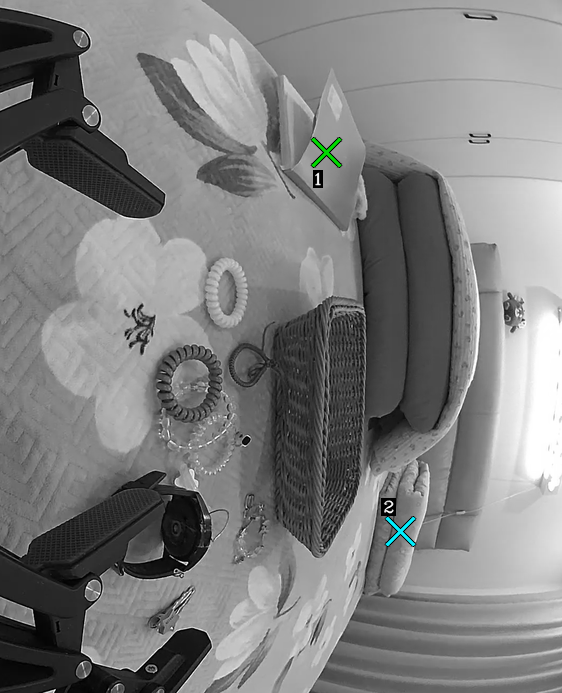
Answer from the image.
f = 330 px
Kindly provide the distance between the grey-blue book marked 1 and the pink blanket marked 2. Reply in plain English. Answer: The actual distance between the grey-blue book marked 1 and the pink blanket marked 2 is close to 56.4 inches.
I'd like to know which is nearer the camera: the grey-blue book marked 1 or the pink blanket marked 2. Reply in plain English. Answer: The grey-blue book marked 1 and the pink blanket marked 2 differ in depth, and the closer of them is the grey-blue book.
